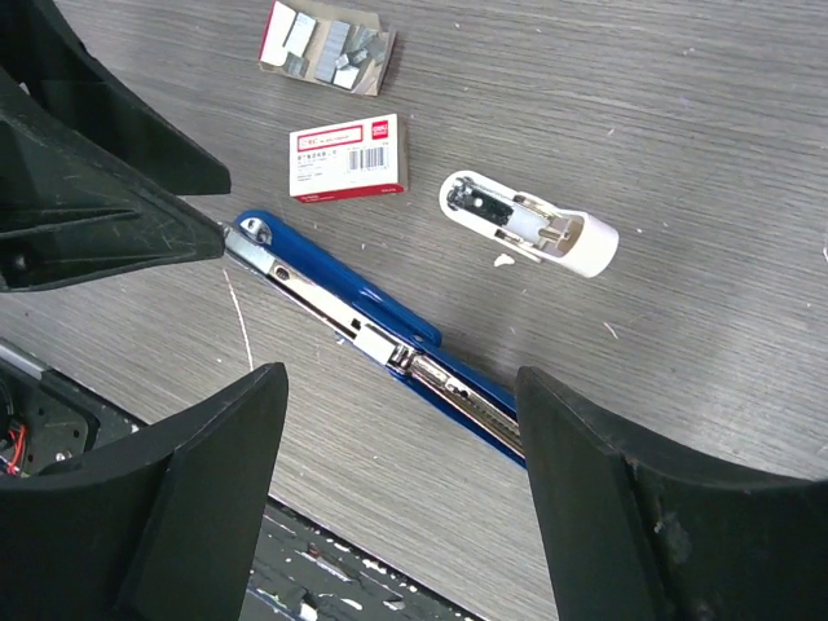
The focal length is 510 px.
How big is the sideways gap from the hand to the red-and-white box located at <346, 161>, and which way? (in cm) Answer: Left: 3.2 cm
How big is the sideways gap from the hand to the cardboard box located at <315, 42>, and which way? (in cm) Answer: Left: 5.3 cm
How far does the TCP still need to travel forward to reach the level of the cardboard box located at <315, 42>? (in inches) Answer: About 9.3 in
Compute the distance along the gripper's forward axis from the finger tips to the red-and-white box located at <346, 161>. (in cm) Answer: About 16.5 cm
